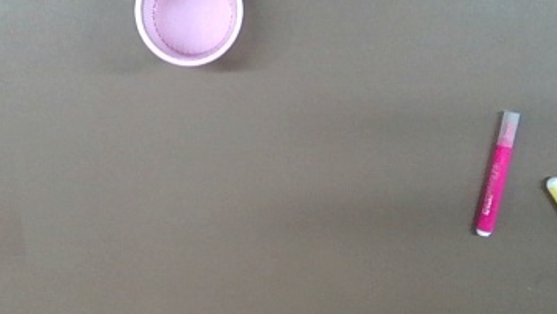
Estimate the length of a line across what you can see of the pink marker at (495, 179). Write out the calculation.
Real size ≈ 12.9 cm
Opposite edges: (482, 234), (513, 113)
Size in pixels = √((513 - 482)² + (234 - 113)²) = 125 px
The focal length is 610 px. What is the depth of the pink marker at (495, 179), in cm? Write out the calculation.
Depth = focal length × real size / size in pixels = 610 × 12.9 / 125 = 63.0 cm
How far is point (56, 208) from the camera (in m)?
0.641
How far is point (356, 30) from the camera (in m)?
0.599
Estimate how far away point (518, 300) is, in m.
0.663
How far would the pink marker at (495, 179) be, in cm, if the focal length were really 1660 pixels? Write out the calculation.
Depth = focal length × real size / size in pixels = 1660 × 12.9 / 125 = 171.3 cm
